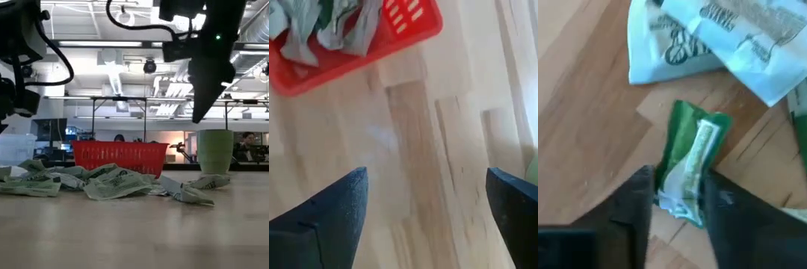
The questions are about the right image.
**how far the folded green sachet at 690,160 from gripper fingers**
1.5 cm

